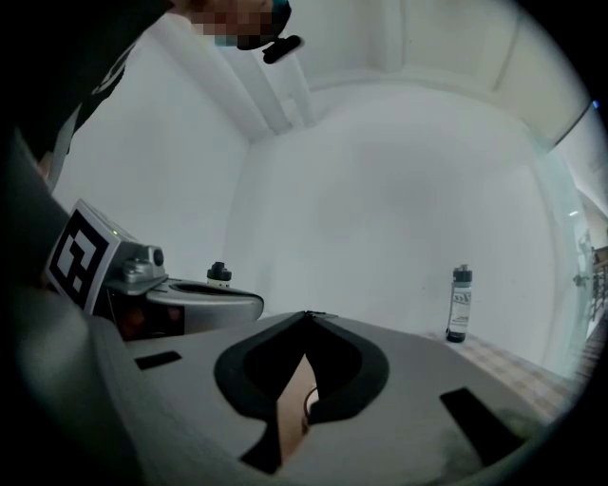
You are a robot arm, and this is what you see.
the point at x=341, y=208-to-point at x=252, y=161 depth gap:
27.7 cm.
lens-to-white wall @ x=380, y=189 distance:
56.7 cm.
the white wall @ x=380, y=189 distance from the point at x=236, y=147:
94.3 cm.
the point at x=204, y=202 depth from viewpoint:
67.6 cm.
